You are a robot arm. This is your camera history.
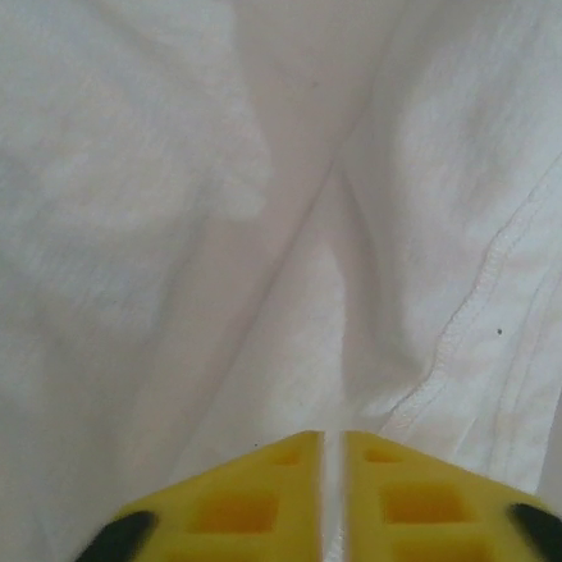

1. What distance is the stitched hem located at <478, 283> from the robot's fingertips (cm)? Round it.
7cm
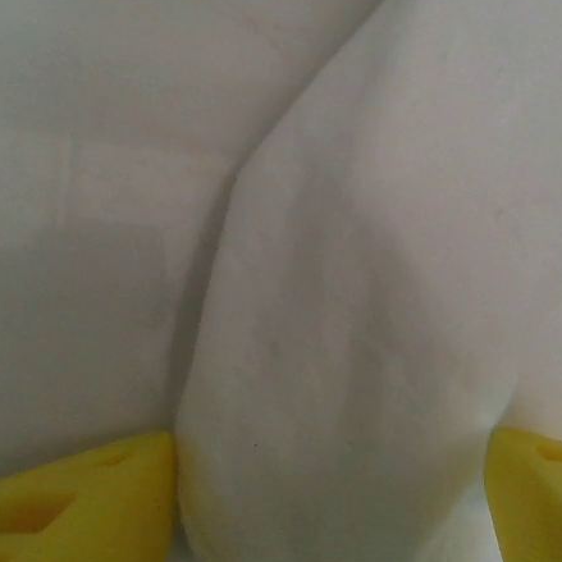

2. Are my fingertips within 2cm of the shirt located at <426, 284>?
no
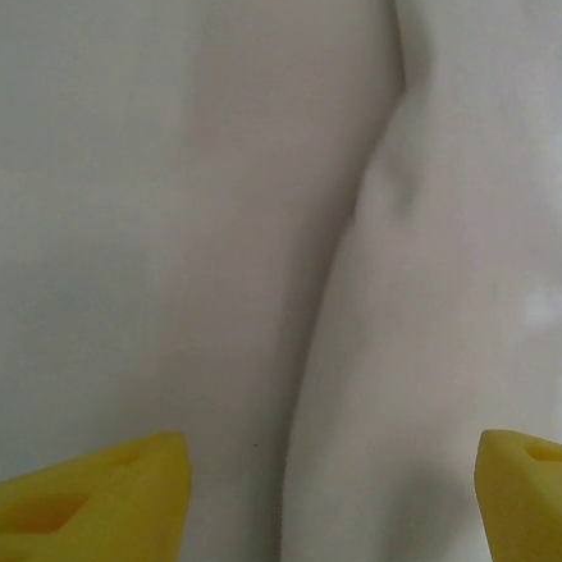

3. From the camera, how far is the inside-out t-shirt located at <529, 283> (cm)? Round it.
17cm
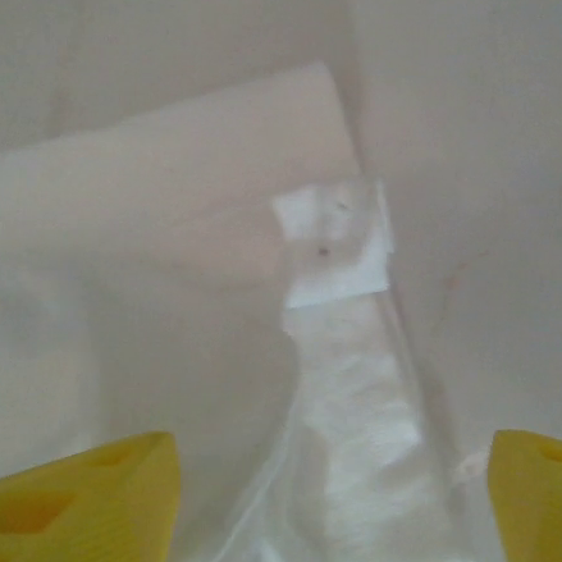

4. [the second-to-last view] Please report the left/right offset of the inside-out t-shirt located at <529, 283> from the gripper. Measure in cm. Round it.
right: 7cm
